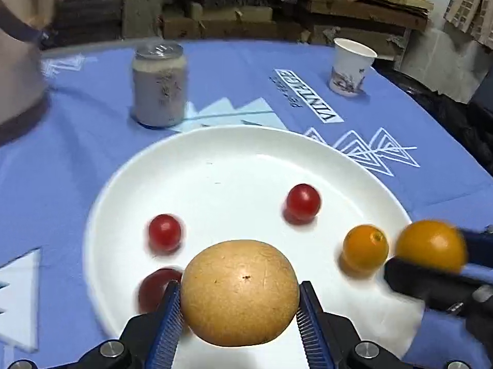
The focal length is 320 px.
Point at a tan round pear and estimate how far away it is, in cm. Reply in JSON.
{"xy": [240, 294], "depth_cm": 10.1}
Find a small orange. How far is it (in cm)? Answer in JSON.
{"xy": [365, 249], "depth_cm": 21.9}
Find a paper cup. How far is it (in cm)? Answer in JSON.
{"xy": [349, 67], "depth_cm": 44.6}
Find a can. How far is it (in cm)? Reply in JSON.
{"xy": [159, 86], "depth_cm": 31.6}
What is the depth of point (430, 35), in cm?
131.5
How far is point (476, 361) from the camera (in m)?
0.19
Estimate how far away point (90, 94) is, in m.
0.40
